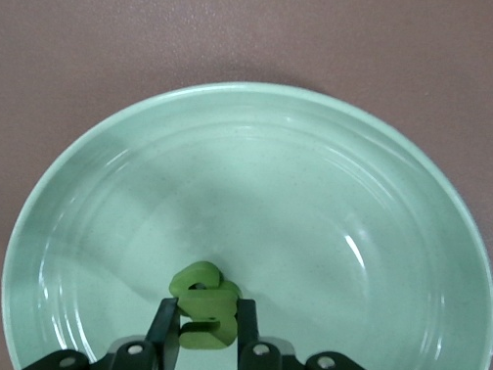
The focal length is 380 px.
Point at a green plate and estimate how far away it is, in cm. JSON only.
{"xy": [277, 183], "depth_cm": 16.3}
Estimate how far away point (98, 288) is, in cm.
17.7
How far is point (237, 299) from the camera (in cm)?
15.7
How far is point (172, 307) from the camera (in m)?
0.151
